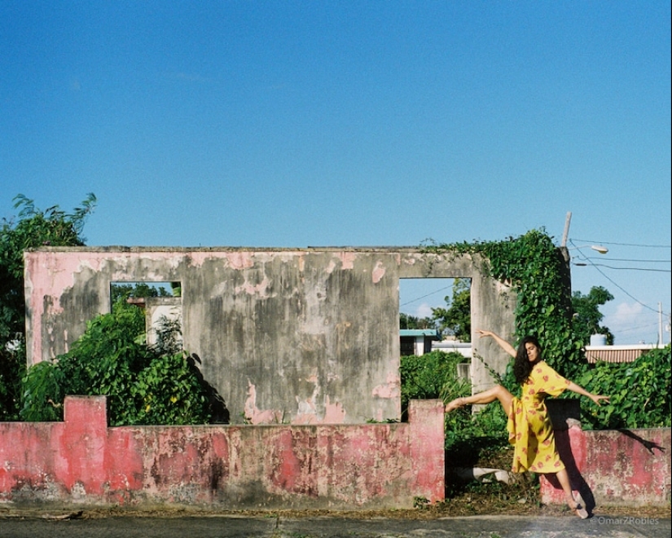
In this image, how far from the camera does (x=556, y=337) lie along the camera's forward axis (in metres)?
11.1

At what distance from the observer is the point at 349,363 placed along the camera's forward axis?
11.3 meters

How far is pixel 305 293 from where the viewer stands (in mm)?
11359

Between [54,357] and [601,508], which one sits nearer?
[601,508]

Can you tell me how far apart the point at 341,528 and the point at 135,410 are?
344 centimetres

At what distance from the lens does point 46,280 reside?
11391 millimetres

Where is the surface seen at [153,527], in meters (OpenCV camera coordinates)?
(-1.67, 2.37, 6.95)

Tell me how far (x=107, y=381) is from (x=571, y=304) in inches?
274

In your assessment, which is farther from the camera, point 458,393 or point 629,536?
point 458,393

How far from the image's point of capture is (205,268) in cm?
1137

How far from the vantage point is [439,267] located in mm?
11562

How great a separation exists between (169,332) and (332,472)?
4906mm

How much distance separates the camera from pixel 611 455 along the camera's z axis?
752 centimetres

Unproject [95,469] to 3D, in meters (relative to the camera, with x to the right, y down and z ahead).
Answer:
(-2.38, 1.98, 7.50)

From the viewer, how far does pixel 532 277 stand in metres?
11.4

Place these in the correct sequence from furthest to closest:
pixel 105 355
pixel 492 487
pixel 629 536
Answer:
pixel 105 355, pixel 492 487, pixel 629 536

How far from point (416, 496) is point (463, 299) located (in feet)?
87.2

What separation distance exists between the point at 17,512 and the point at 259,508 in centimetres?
238

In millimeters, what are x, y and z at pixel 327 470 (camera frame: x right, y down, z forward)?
(-81, 1999, 7523)

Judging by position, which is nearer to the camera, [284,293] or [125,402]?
[125,402]

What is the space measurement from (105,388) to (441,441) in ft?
14.0

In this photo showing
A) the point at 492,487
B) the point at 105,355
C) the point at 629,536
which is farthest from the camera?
the point at 105,355

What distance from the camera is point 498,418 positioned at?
1088 cm
